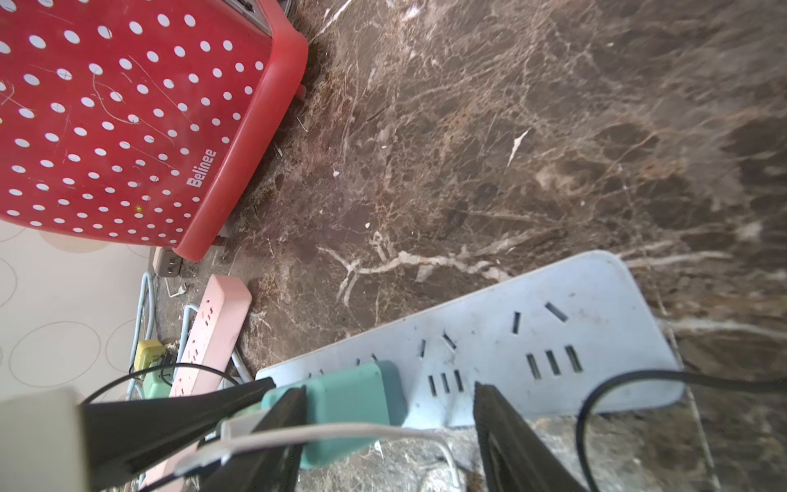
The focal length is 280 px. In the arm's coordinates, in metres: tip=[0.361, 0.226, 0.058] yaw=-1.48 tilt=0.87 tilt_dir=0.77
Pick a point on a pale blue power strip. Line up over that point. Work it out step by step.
Pale blue power strip: pixel (553, 331)
Spot straight below the gripper: (454, 371)
Offset right in the picture ≈ 0.043 m
Offset up in the picture ≈ 0.021 m
Picture right, in the arm's axes = (cos(yaw), sin(yaw)) = (cos(-1.48), sin(-1.48)) = (0.091, -0.996)
Picture up, in the arm's axes = (-sin(yaw), cos(yaw)) = (0.996, 0.091)
Move = offset right × picture right + offset up × picture up = 0.043 × (0.091, -0.996) + 0.021 × (0.996, 0.091) = (0.025, -0.041) m
Target = tip + move = (0.361, 0.226) + (0.025, -0.041) = (0.386, 0.185) m
Distance to move = √(0.025² + (-0.041)²) = 0.048 m
Lined up before moving (within 0.02 m)? 0.048 ≥ 0.02, so no
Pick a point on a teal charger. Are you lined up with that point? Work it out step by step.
Teal charger: pixel (349, 399)
Spot straight below the gripper: (454, 371)
Offset right in the picture ≈ -0.021 m
Offset up in the picture ≈ -0.003 m
Picture right, in the arm's axes = (cos(yaw), sin(yaw)) = (cos(-1.48), sin(-1.48)) = (0.091, -0.996)
Picture up, in the arm's axes = (-sin(yaw), cos(yaw)) = (0.996, 0.091)
Move = offset right × picture right + offset up × picture up = -0.021 × (0.091, -0.996) + (-0.003) × (0.996, 0.091) = (-0.005, 0.021) m
Target = tip + move = (0.361, 0.226) + (-0.005, 0.021) = (0.356, 0.247) m
Distance to move = √((-0.005)² + 0.021²) = 0.022 m
Lined up (within 0.02 m)? 0.022 ≥ 0.02, so no
